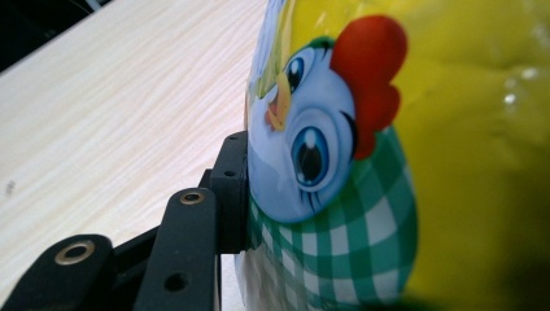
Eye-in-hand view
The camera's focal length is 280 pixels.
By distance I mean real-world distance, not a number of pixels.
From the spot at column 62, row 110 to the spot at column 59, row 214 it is 12.5 centimetres.
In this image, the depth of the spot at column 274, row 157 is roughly 7.3 centimetres.
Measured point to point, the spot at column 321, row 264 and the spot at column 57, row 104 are 33.9 centimetres apart.
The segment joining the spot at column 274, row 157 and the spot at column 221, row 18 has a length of 27.7 centimetres.
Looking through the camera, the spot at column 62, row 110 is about 28.3 centimetres away.
